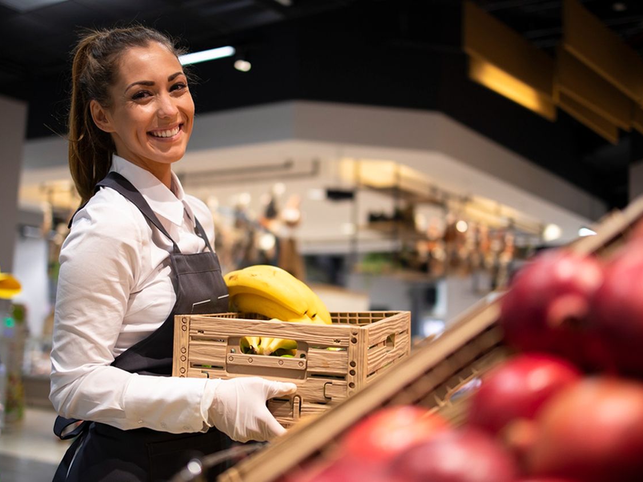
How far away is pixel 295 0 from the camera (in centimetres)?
544

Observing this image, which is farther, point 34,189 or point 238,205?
point 34,189

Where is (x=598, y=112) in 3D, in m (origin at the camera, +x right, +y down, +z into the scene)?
(2.06, -0.95, 5.69)

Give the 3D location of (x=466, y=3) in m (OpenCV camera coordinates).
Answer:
(0.89, -1.46, 4.69)

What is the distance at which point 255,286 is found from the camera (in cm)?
184

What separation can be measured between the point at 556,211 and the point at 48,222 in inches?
260

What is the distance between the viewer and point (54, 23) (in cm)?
545

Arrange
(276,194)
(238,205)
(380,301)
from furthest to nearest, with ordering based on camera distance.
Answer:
(380,301)
(276,194)
(238,205)

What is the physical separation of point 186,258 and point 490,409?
48.4 inches

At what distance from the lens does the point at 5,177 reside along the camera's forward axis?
7.05m

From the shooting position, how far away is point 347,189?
34.0 ft

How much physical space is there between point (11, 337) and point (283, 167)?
3464 mm

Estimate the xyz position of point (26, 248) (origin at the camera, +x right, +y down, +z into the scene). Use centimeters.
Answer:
(-576, 15, 1475)

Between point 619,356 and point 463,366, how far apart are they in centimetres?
33

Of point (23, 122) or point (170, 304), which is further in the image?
point (23, 122)

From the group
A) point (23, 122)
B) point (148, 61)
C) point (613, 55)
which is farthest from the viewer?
point (23, 122)

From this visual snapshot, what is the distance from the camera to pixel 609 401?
0.51 m

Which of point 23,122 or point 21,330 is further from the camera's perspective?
point 21,330

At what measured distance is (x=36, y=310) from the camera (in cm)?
1460

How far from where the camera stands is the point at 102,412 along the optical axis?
4.86ft

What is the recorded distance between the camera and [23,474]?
5812 millimetres

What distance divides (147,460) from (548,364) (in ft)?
3.96

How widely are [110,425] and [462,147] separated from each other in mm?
6363
